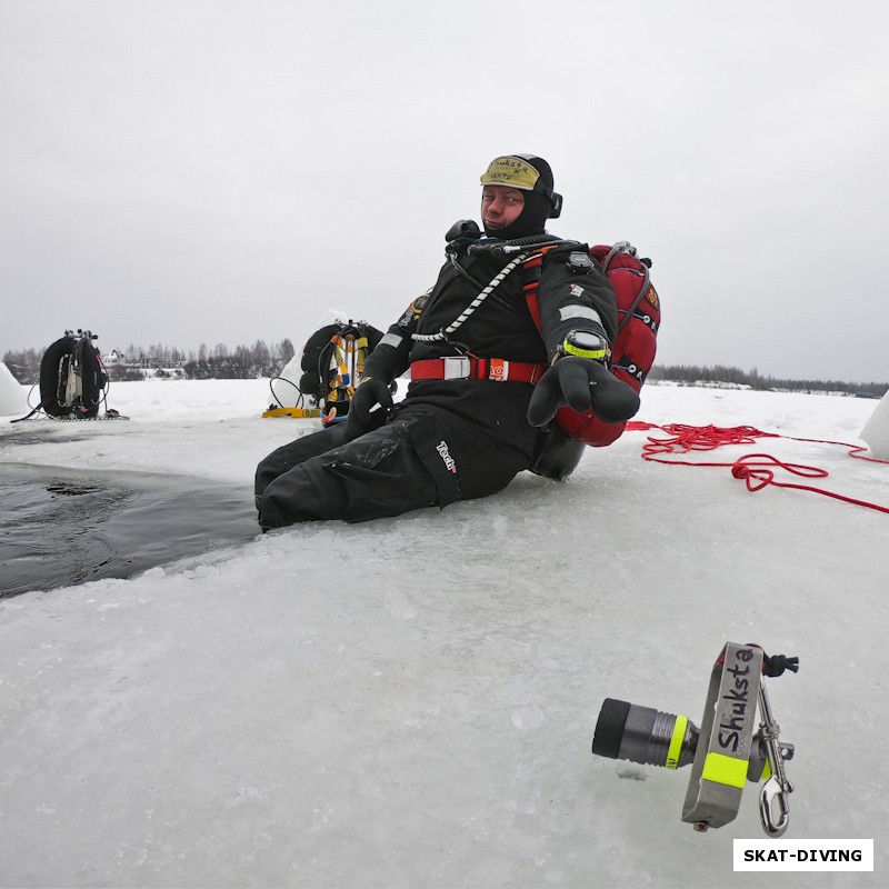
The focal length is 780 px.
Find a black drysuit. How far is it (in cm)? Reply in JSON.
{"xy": [439, 411], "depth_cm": 176.3}
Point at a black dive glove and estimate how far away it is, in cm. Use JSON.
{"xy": [581, 392], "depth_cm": 133.0}
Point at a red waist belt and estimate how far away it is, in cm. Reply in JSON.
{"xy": [477, 369], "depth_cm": 179.4}
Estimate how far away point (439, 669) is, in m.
1.066
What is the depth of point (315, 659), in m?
1.076
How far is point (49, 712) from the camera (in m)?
0.973
